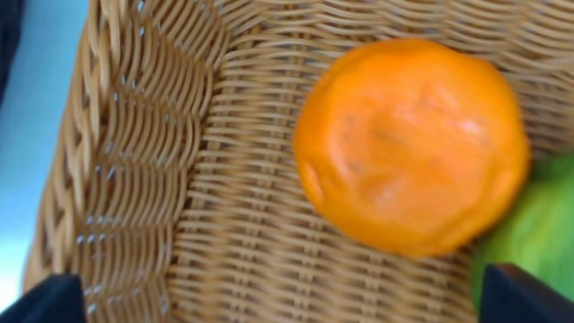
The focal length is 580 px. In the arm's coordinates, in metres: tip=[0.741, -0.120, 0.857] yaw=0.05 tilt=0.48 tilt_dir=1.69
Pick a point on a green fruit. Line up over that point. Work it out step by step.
Green fruit: pixel (535, 224)
Spot straight below the gripper: (282, 251)
Error right in the image ≈ 0.077 m
Error up in the image ≈ 0.013 m
Image right, in the arm's axes = (cos(yaw), sin(yaw)) = (cos(0.05), sin(0.05)) = (0.999, 0.050)
Image up, in the arm's axes = (-sin(yaw), cos(yaw)) = (-0.050, 0.999)
Move = error right × image right + error up × image up = 0.077 × (0.999, 0.050) + 0.013 × (-0.050, 0.999) = (0.076, 0.017) m
New position = tip + move = (0.741, -0.120) + (0.076, 0.017) = (0.817, -0.103) m
Length of the move = √(0.076² + 0.017²) = 0.078 m
Already lined up (within 0.02 m)? 0.078 ≥ 0.02, so no
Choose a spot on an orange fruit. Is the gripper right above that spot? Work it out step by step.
Orange fruit: pixel (409, 147)
Spot straight below the gripper: (282, 251)
Error right in the image ≈ 0.038 m
Error up in the image ≈ 0.036 m
Image right, in the arm's axes = (cos(yaw), sin(yaw)) = (cos(0.05), sin(0.05)) = (0.999, 0.050)
Image up, in the arm's axes = (-sin(yaw), cos(yaw)) = (-0.050, 0.999)
Move = error right × image right + error up × image up = 0.038 × (0.999, 0.050) + 0.036 × (-0.050, 0.999) = (0.036, 0.038) m
New position = tip + move = (0.741, -0.120) + (0.036, 0.038) = (0.777, -0.082) m
Length of the move = √(0.036² + 0.038²) = 0.052 m
Lined up (within 0.02 m)? 0.052 ≥ 0.02, so no
